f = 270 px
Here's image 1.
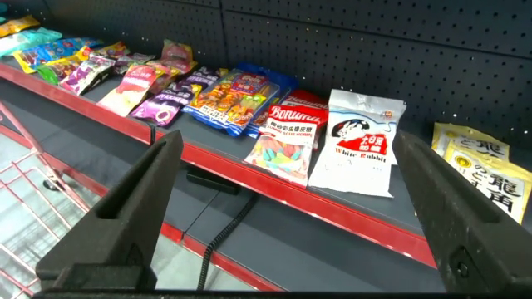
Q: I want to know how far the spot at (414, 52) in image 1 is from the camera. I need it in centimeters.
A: 54.0 cm
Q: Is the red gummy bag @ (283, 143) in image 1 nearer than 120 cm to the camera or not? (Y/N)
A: Y
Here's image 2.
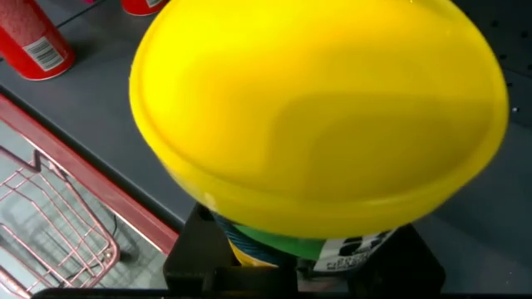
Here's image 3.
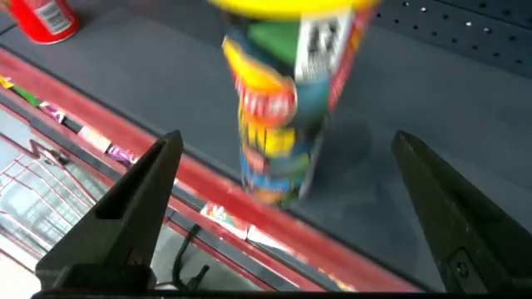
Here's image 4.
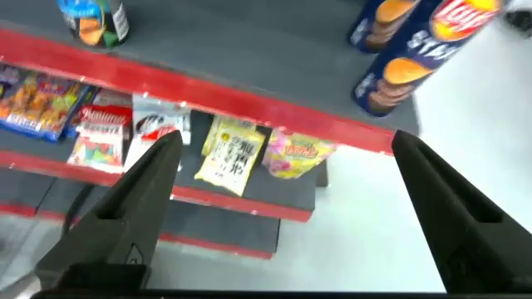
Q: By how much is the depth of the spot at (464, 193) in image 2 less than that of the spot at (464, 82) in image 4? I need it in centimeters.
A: 179.2 cm
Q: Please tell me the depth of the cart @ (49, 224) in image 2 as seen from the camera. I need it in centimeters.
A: 116.2 cm
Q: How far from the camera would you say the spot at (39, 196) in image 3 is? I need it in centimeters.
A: 120.2 cm
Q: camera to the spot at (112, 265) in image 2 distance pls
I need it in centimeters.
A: 102.8 cm
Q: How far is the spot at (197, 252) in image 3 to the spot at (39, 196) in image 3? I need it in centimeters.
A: 77.0 cm
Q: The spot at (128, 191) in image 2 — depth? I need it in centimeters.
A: 26.7 cm
